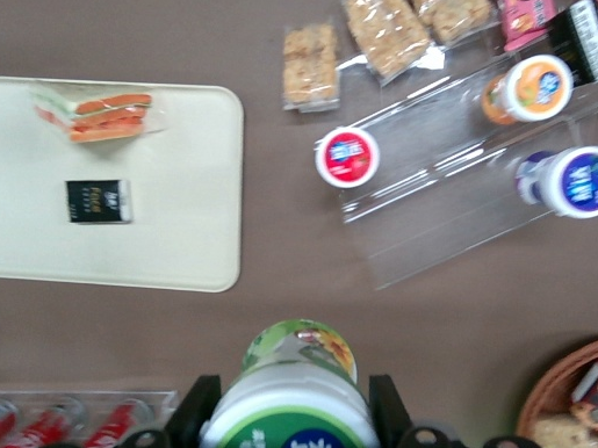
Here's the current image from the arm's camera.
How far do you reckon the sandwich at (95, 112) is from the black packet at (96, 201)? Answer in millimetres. 122 mm
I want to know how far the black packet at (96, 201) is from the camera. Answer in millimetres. 587 mm
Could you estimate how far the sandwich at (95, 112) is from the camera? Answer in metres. 0.521 m
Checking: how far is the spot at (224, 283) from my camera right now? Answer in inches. 24.0 in
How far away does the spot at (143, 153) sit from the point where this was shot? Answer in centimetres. 60.2 cm
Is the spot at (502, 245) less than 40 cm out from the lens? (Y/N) N
